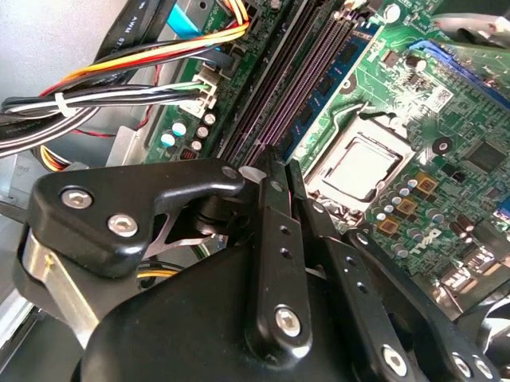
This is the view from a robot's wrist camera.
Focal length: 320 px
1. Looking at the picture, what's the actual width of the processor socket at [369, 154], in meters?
0.055m
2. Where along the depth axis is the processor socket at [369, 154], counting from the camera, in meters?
0.188m
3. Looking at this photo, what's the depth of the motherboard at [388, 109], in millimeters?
179mm
